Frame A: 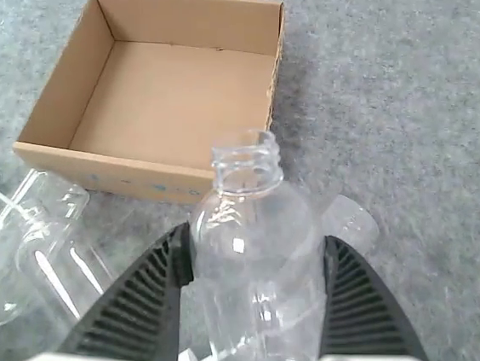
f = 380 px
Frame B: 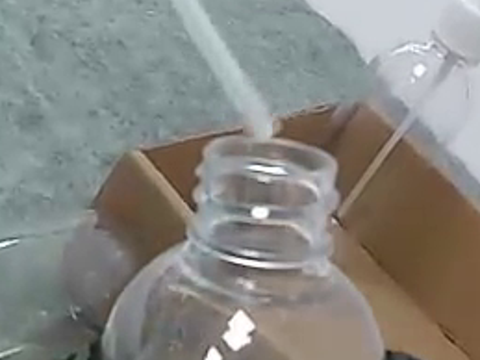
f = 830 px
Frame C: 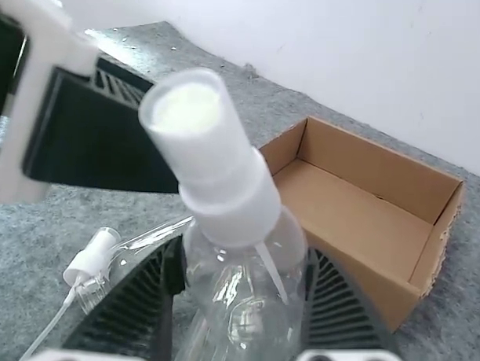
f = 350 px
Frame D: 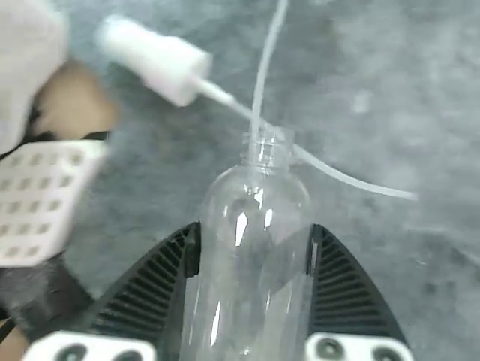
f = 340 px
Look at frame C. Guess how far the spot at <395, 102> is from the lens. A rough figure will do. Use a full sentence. The photo places the spot at <395, 102> at a depth of 52 centimeters.
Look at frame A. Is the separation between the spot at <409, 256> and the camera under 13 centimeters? No.
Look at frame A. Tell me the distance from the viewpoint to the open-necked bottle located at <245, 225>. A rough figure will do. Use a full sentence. The camera is separated from the open-necked bottle located at <245, 225> by 13 centimeters.
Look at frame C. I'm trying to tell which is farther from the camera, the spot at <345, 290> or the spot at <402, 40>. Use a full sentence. Between the spot at <402, 40> and the spot at <345, 290>, the one that lies farther from the camera is the spot at <402, 40>.
